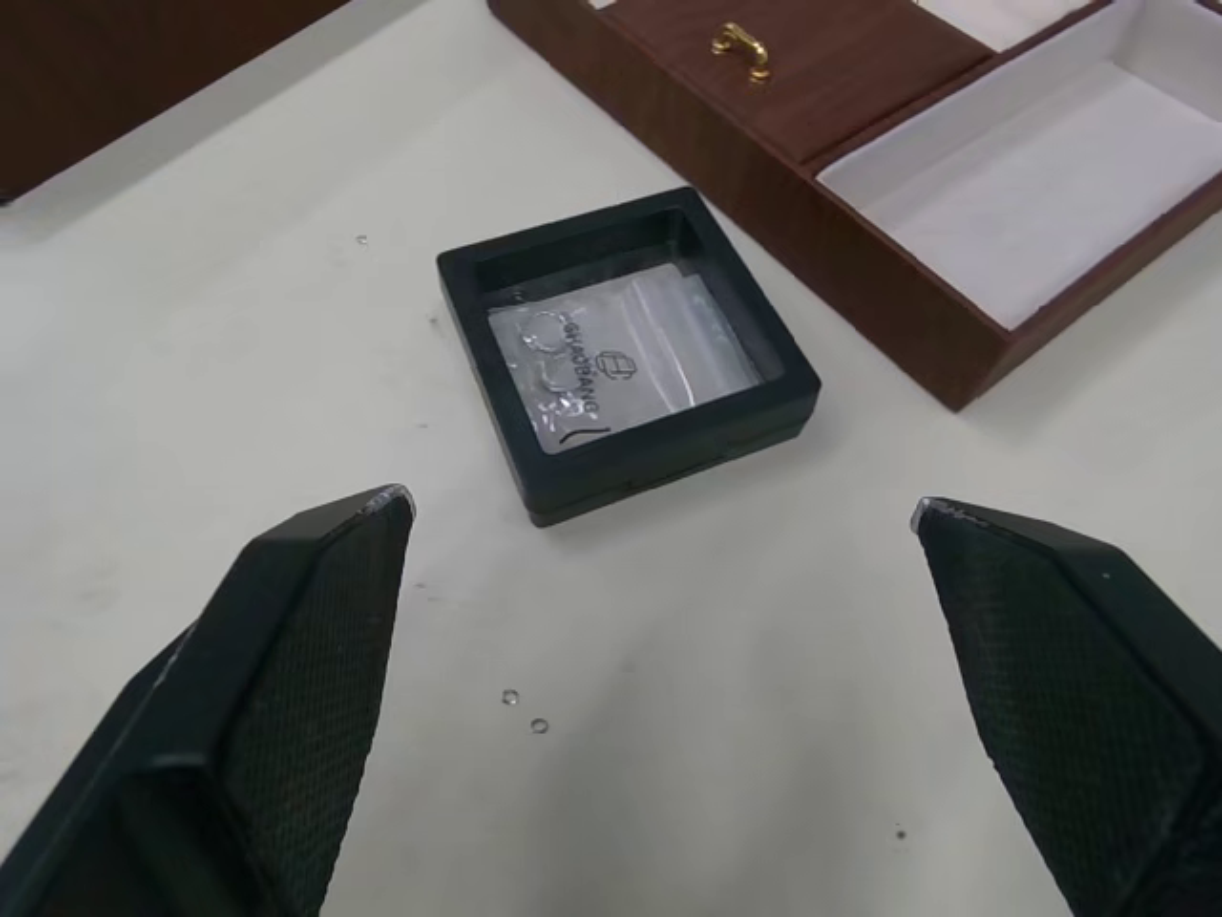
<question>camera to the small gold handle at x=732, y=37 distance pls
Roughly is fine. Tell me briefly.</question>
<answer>Maybe 199mm.</answer>
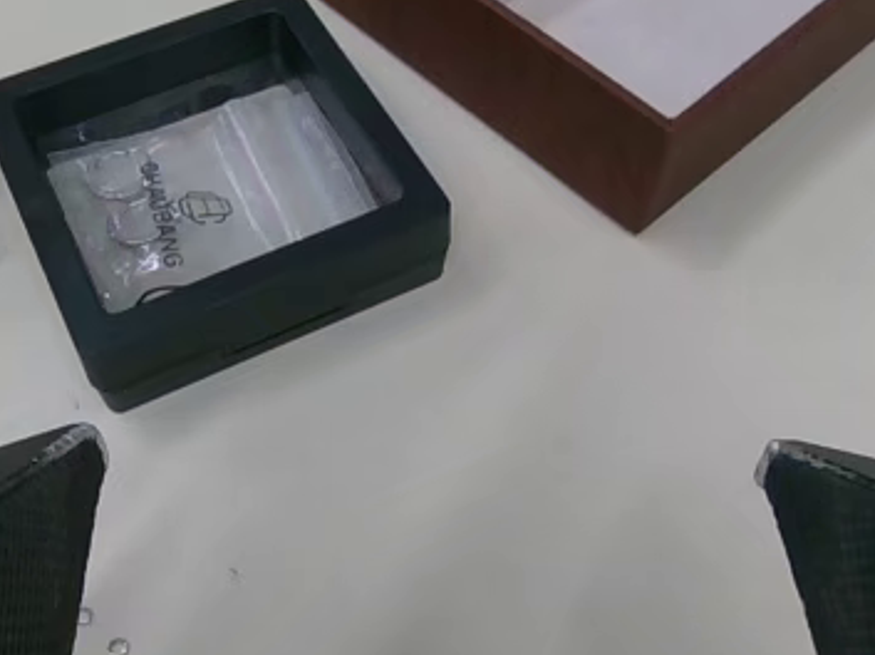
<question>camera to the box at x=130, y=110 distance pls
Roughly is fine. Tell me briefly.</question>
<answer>Maybe 193mm.</answer>
